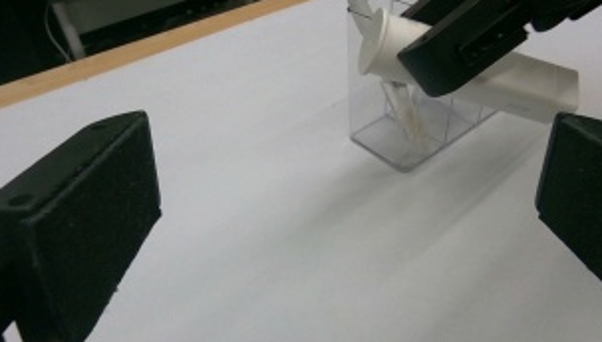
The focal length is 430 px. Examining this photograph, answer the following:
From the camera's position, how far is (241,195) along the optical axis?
297mm

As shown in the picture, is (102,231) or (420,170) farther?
(420,170)

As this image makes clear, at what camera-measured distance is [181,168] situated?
1.070ft

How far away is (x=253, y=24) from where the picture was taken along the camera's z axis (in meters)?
0.518

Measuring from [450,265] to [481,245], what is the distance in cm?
2.5

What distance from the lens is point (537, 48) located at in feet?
1.376

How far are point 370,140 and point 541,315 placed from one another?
16.1 centimetres

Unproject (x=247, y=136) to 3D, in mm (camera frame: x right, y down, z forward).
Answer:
(-43, -28, 350)

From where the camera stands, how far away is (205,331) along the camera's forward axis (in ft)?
0.735

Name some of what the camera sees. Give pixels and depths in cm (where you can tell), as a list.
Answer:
- clear plastic box [410, 126]
- tube [529, 84]: 16.9 cm

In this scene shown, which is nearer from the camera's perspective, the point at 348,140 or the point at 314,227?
the point at 314,227

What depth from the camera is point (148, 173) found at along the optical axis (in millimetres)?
86

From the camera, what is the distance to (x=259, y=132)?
351mm

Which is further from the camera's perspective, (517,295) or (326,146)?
(326,146)

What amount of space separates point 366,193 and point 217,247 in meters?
0.102

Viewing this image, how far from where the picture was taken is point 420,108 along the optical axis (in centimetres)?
27.3

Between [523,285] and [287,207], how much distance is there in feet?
0.474

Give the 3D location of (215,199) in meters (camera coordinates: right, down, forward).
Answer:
(-0.058, 0.019, 0.297)
